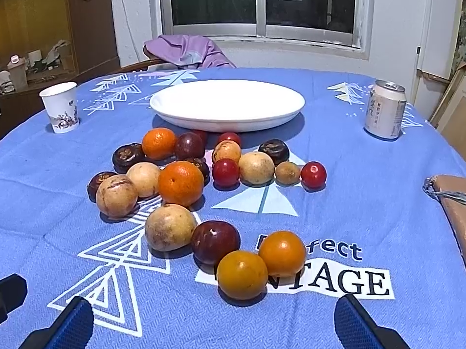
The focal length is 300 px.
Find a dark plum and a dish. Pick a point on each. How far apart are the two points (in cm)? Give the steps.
Dark plum: at (214, 242), depth ~ 23.5 cm
Dish: at (227, 105), depth ~ 52.7 cm
Gap across the image ~ 22.1 cm
Depth gap = 52.7 - 23.5 = 29.2 cm
Distance = sqrt(gap across the image**2 + depth gap**2) = sqrt(22.1**2 + 29.2**2) = 36.6 cm
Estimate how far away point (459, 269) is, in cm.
22.6
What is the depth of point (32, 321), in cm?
20.5
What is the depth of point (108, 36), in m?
1.382
